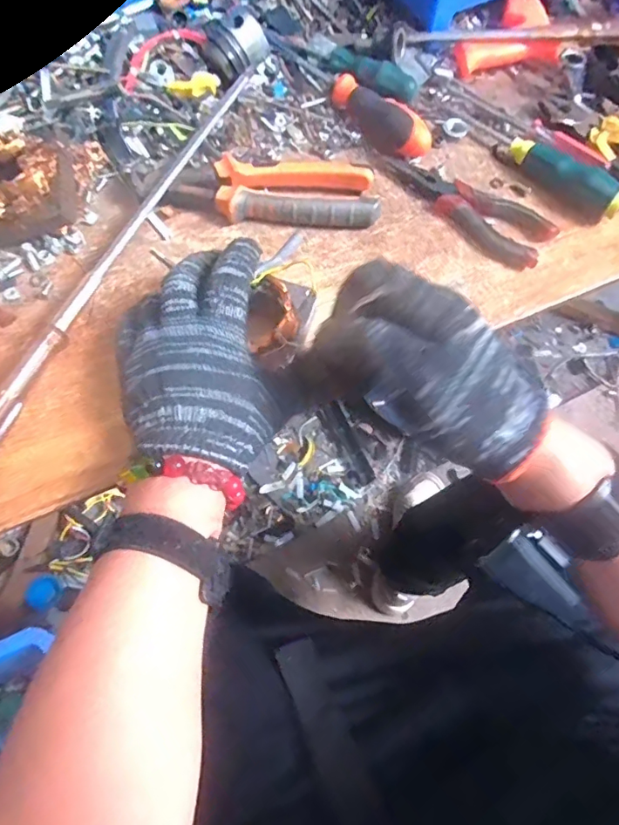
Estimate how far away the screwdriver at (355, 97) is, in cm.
45.4
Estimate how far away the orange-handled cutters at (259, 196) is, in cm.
41.1
